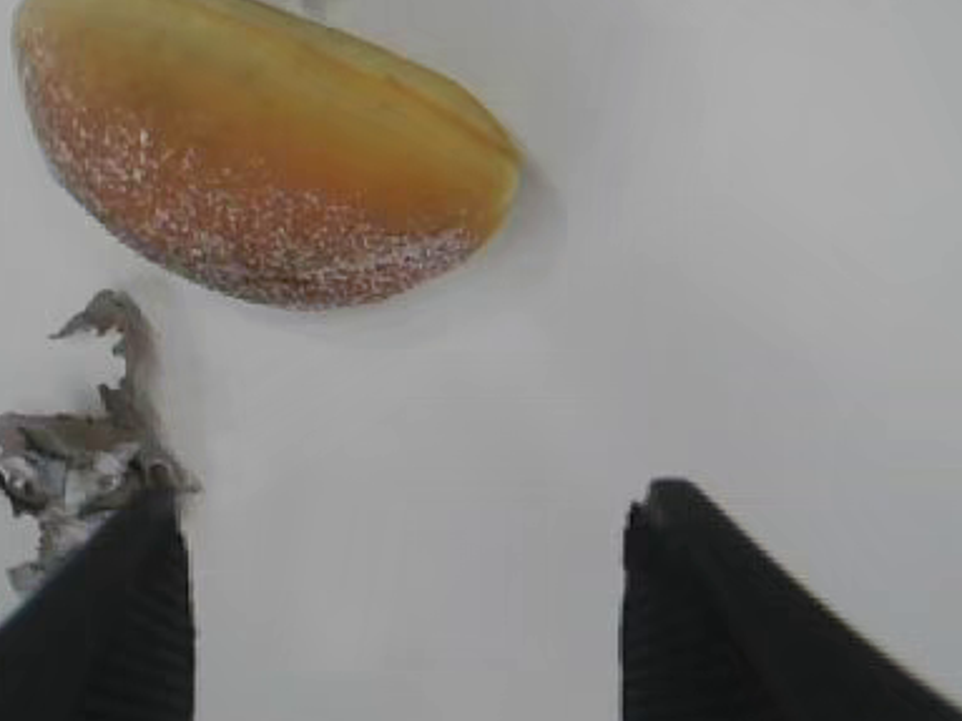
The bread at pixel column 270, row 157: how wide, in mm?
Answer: Looks like 58mm.
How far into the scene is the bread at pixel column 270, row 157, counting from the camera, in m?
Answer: I'd estimate 0.243m.
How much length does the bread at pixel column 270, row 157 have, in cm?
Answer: I'd put the bread at pixel column 270, row 157 at 10.7cm.
